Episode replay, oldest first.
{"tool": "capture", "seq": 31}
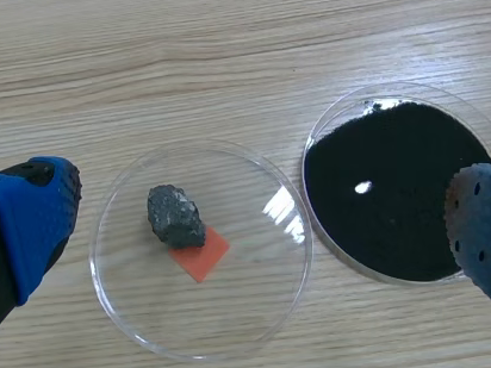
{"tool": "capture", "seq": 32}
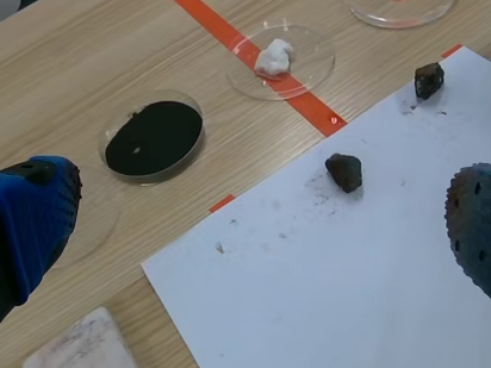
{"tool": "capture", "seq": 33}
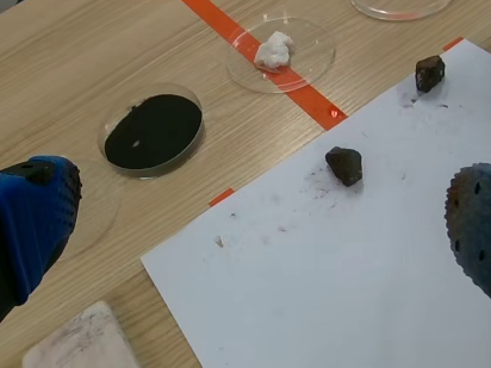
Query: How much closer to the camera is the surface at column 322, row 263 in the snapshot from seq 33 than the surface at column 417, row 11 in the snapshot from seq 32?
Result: 10.8 centimetres
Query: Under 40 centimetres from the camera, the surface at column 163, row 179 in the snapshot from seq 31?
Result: yes
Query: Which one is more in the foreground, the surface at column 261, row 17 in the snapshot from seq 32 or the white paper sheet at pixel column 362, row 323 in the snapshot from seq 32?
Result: the white paper sheet at pixel column 362, row 323 in the snapshot from seq 32
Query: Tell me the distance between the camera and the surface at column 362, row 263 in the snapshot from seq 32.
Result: approx. 27.8 centimetres
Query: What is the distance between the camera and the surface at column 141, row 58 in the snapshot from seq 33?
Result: approx. 41.1 centimetres
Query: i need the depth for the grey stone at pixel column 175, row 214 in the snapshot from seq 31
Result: approx. 18.7 centimetres
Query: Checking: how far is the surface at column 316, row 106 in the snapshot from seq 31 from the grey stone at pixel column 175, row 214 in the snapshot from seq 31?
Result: approx. 8.4 centimetres
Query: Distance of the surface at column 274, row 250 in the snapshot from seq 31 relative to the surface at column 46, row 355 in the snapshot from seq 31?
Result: approx. 10.0 centimetres
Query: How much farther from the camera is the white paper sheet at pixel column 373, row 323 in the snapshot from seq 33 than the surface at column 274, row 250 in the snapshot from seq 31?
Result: 6.0 centimetres
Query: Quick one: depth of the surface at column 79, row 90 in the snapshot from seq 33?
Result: approx. 40.4 centimetres
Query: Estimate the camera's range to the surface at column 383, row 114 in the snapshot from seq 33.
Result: approx. 33.1 centimetres
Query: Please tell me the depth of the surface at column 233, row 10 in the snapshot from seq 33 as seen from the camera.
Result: approx. 42.6 centimetres
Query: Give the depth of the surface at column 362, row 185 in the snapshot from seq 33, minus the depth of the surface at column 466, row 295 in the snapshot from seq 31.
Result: 10.9 centimetres
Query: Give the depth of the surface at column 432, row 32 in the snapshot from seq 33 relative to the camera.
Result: approx. 36.6 centimetres
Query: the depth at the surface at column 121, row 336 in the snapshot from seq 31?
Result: approx. 18.4 centimetres
